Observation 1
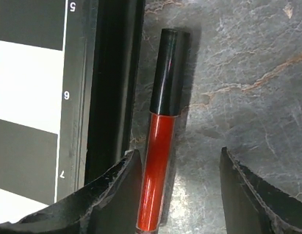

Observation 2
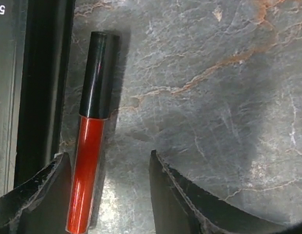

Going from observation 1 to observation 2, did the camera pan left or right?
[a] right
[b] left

a

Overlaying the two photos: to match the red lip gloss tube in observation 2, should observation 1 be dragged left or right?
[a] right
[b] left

b

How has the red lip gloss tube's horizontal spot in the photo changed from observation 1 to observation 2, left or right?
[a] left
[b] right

a

